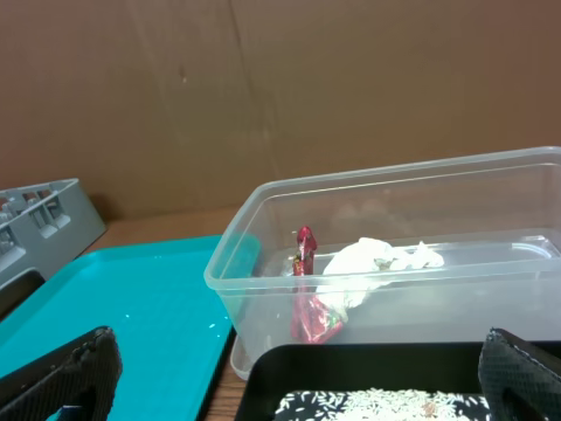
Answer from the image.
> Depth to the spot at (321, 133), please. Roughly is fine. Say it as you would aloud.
Fifty-nine centimetres.
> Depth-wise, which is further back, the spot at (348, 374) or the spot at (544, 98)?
The spot at (544, 98).
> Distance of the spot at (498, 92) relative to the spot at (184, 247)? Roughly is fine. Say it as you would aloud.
Fifty centimetres.
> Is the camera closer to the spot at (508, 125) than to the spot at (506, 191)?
No.
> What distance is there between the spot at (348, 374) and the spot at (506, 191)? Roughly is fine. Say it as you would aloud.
Twenty-five centimetres.
